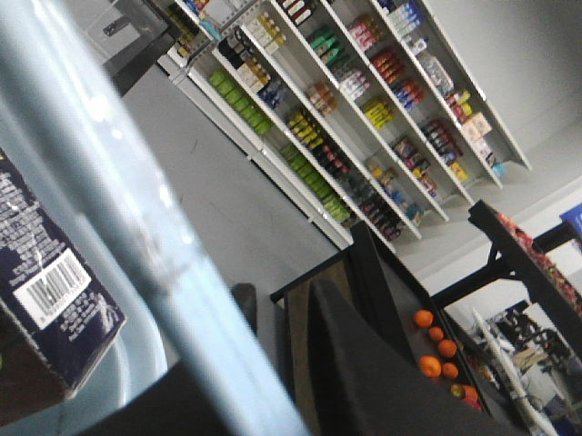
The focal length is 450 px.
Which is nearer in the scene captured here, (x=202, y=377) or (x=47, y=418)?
(x=202, y=377)

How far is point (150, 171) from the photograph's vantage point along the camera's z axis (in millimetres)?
61

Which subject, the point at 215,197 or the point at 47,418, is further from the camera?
the point at 215,197

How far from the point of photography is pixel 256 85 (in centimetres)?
374.7

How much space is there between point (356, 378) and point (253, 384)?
2.0 centimetres

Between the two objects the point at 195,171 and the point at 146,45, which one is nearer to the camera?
the point at 146,45

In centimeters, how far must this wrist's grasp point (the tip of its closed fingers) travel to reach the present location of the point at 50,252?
13.1

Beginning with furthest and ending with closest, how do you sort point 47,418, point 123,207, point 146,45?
point 146,45 → point 47,418 → point 123,207

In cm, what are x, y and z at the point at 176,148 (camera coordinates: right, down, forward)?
(-67.0, -31.9, 292.6)

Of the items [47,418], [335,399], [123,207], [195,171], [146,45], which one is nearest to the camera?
[123,207]

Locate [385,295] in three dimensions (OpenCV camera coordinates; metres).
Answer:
(0.473, 0.442, 2.014)

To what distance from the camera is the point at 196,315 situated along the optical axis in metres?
0.063

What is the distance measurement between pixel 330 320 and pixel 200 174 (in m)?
2.934

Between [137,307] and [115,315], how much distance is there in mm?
40

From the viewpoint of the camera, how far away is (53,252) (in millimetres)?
204

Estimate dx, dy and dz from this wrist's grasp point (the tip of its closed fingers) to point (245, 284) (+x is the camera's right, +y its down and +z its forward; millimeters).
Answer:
(-10, -5, 6)

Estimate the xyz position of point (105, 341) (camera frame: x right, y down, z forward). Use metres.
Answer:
(-0.086, 0.072, 0.225)

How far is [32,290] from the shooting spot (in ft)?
0.610

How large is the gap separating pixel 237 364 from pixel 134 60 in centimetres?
109.9

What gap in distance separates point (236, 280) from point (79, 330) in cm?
233.7

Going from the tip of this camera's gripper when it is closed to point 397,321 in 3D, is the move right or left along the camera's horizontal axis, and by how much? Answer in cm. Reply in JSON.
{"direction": "right", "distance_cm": 48.8}

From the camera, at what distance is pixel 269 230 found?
3360mm

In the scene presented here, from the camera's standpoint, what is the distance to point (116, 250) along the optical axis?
58 millimetres

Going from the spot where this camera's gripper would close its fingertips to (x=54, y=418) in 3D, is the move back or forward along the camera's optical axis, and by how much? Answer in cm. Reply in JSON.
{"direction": "forward", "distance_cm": 13.5}

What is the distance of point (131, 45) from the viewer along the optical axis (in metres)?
1.098

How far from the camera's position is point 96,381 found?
10.61 inches
